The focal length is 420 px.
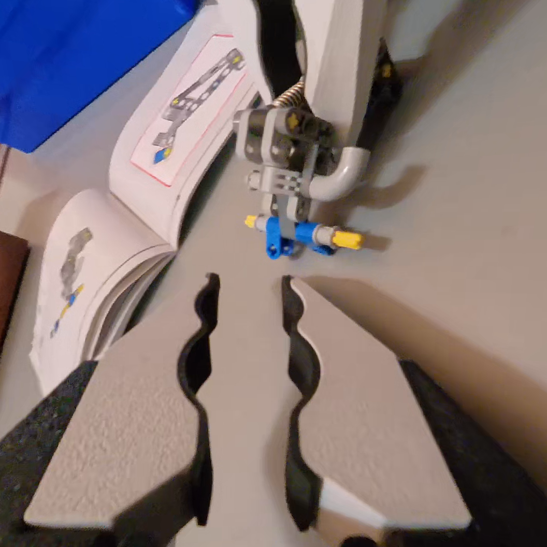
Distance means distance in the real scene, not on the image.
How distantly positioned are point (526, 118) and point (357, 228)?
0.184 feet

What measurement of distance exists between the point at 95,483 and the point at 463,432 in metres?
0.066

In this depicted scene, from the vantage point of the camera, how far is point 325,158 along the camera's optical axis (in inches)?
5.60

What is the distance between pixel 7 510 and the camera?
58mm

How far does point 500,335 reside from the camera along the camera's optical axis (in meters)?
0.113

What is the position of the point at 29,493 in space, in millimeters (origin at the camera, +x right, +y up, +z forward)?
(-39, -36, 61)

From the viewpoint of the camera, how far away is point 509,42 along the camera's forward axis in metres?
0.142

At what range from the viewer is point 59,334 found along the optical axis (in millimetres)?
242

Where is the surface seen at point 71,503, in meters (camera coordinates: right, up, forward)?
(-0.032, -0.036, 0.060)

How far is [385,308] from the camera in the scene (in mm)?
136

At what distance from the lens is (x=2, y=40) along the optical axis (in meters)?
0.307

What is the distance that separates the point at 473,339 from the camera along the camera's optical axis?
116 millimetres

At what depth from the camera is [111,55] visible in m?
0.321

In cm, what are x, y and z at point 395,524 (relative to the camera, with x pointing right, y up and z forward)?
(1.8, -3.8, 6.0)
